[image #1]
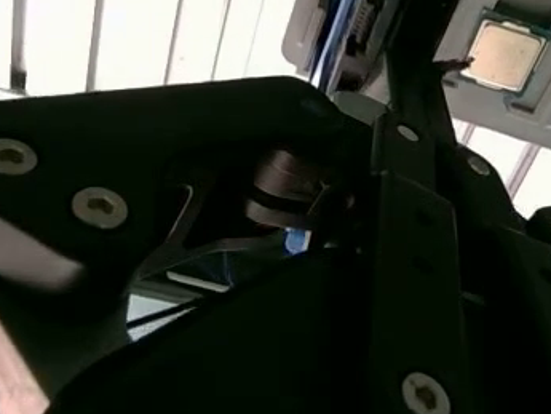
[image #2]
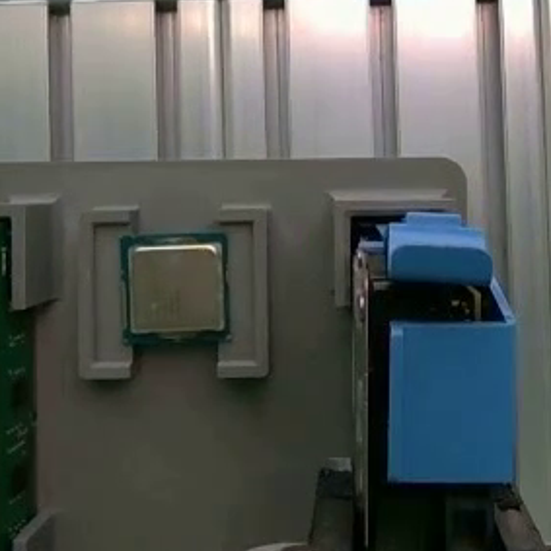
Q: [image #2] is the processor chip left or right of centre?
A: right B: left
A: B
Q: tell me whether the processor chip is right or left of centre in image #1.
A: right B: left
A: A
